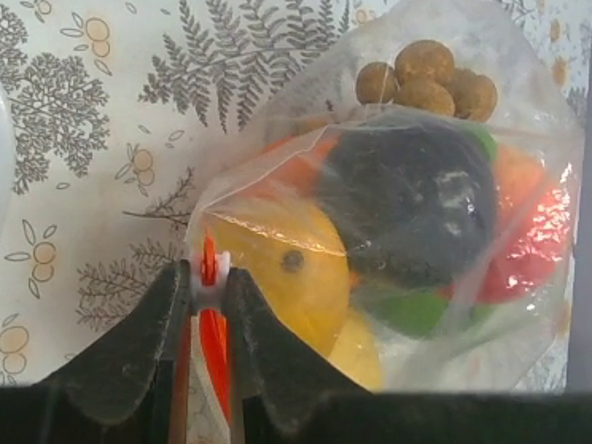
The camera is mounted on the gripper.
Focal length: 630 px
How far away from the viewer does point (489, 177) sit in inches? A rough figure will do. About 9 inches.
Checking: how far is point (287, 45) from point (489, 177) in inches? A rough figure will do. Somewhere around 6 inches.
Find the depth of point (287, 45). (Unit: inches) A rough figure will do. Looks like 13 inches.
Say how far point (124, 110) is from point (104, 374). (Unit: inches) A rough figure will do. My estimate is 8 inches.
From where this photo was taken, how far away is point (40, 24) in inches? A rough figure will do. 9 inches or so.
